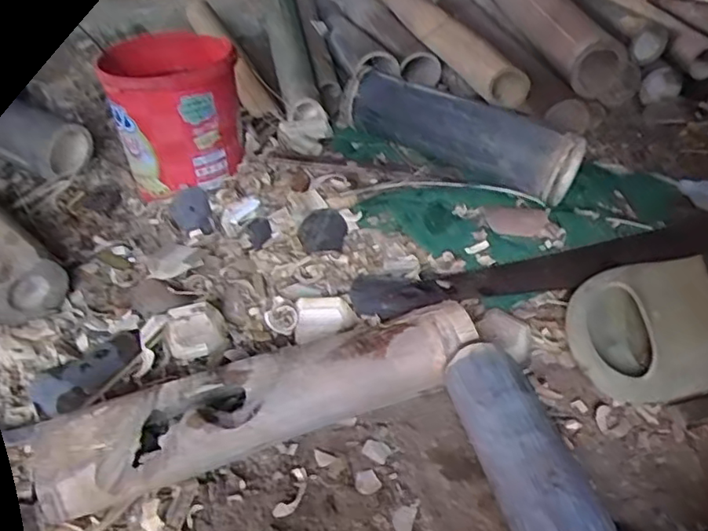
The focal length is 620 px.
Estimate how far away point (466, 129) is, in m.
0.680
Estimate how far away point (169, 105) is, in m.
0.630
